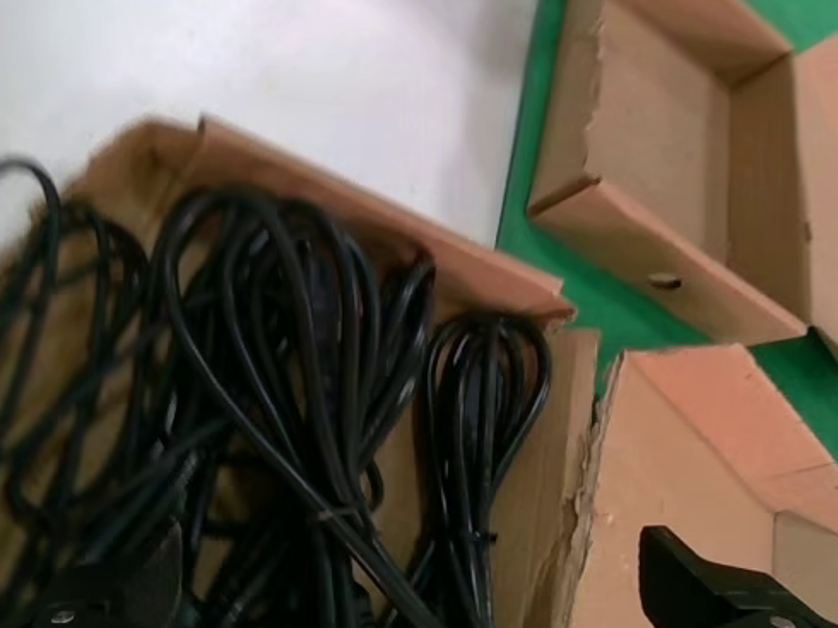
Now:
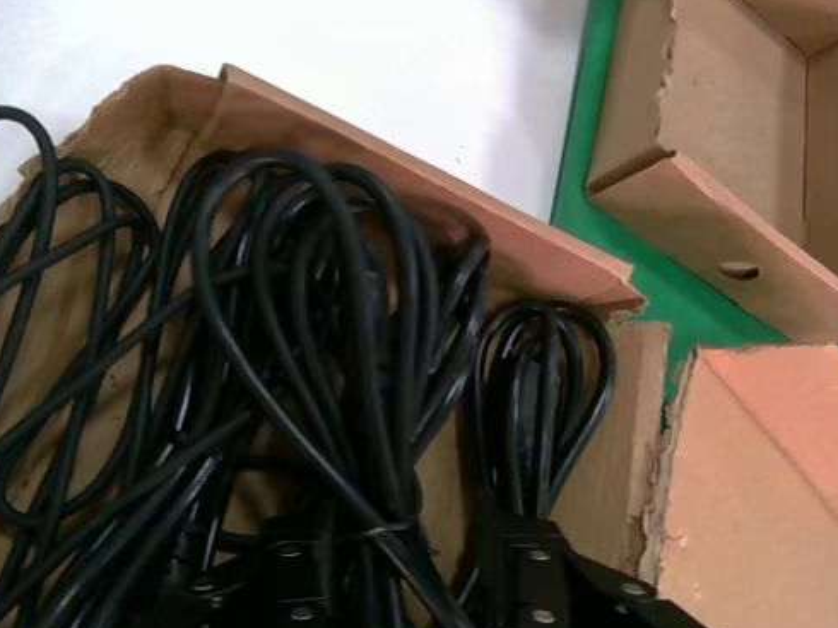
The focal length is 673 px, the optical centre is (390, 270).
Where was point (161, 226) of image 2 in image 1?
[149, 257]
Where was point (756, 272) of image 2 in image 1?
[679, 283]
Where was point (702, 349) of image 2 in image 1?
[628, 352]
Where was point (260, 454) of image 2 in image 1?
[236, 450]
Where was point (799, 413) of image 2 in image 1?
[715, 405]
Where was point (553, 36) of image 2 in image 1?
[497, 73]
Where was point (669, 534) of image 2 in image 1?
[597, 512]
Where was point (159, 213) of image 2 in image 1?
[147, 245]
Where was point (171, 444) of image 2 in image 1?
[162, 443]
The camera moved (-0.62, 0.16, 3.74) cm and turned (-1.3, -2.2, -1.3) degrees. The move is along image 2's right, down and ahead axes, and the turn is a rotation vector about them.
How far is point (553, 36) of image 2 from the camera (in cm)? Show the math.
In image 1: (497, 73)
Lens distortion: small
Without the rotation = (497, 73) rotated by (1.3, 2.2, 1.3) degrees = (529, 58)
Disparity in x = 529 - 553 = -24 px
Pixels from centre = 529 - 390 = 139 px
Depth = (focal length × move right - pixels from centre × move ahead) / disparity = (673 × (-0.62) - 139 × 3.74) / (-24) = (-417.26 - 519.86) / (-24) = -937.12 / (-24) = 39.0 cm
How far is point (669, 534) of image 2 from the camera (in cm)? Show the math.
In image 1: (597, 512)
Lens distortion: small
Without the rotation = (597, 512) rotated by (1.3, 2.2, 1.3) degrees = (618, 503)
Disparity in x = 618 - 669 = -51 px
Pixels from centre = 618 - 390 = 228 px
Depth = (focal length × move right - pixels from centre × move ahead) / disparity = (673 × (-0.62) - 228 × 3.74) / (-51) = (-417.26 - 852.72) / (-51) = -1269.98 / (-51) = 24.9 cm
